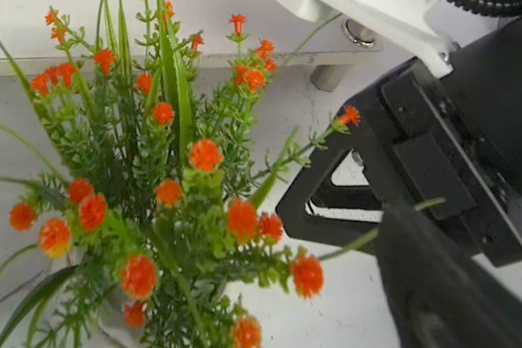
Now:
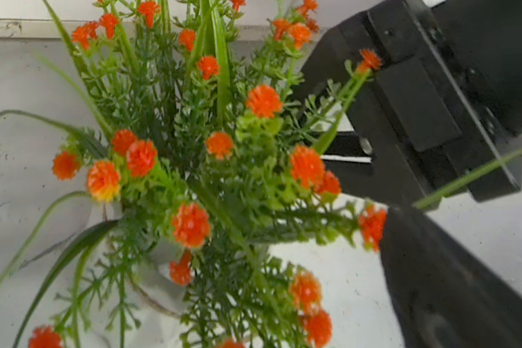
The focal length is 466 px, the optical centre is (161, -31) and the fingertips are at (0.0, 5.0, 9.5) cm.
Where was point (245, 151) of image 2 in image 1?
[192, 200]
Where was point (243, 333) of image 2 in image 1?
out of view
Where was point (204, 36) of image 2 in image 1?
[163, 79]
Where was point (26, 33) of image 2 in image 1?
out of view
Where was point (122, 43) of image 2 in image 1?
[81, 90]
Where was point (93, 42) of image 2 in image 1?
[53, 90]
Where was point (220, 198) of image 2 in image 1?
[171, 244]
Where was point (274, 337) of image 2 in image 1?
out of view
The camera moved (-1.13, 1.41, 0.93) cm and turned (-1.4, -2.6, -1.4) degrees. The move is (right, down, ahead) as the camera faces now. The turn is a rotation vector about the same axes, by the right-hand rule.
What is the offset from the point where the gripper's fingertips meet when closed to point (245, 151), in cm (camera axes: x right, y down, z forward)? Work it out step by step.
Same point in image 1: (192, 200)
Lens distortion: small
With the camera's turn undone = (192, 200) rotated by (1.4, 2.6, 1.4) degrees = (207, 188)
Shift in x = 207 - 245 = -38 px
Pixels from centre = 207 - 161 = 46 px
Depth = (focal length * move right - pixels from centre * move ahead) / shift = (466 * (-1.13) - 46 * 0.93) / (-38) = (-526.58 - 42.78) / (-38) = -569.36 / (-38) = 15.0 cm
Right of the camera: about 2.7 cm
Down from the camera: about 5.5 cm
Offset = (right, down, depth) - fingertips = (2.7, 5.5, 15.0) - (0.0, 5.0, 9.5) = (2.7, 0.5, 5.5) cm
If I closed now, would that point be between the fingertips? no
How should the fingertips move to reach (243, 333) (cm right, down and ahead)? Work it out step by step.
Same point in image 1: out of view, so can't triangulate
Depth: about 13.6 cm
Right of the camera: about 2.4 cm
Down from the camera: about 10.0 cm
Offset = (right, down, depth) - fingertips = (2.4, 10.0, 13.6) - (0.0, 5.0, 9.5) = (2.4, 5.0, 4.1) cm
If I closed now, would that point be between the fingertips? no
